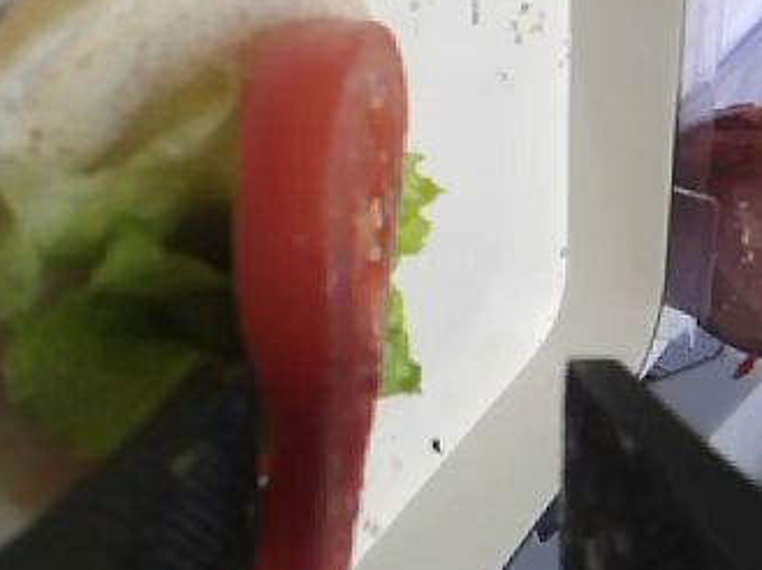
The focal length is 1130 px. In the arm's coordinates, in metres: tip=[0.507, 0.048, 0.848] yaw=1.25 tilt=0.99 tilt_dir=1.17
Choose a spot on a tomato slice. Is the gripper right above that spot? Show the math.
Tomato slice: at (320, 279)
Where the gripper would land: (353, 414)
Error right in the image: about -0.003 m
Error up in the image: about 0.019 m
Image right, in the arm's axes = (cos(yaw), sin(yaw)) = (cos(1.25), sin(1.25)) = (0.315, 0.949)
Image up, in the arm's axes = (-sin(yaw), cos(yaw)) = (-0.949, 0.315)
Move = error right * image right + error up * image up = -0.003 * (0.315, 0.949) + 0.019 * (-0.949, 0.315) = (-0.019, 0.003) m
Goal = tip + move = (0.507, 0.048) + (-0.019, 0.003) = (0.488, 0.051) m
Length of the move = sqrt((-0.019)^2 + 0.003^2) = 0.019 m
Lined up (within 0.02 m)? 0.019 < 0.02, so yes
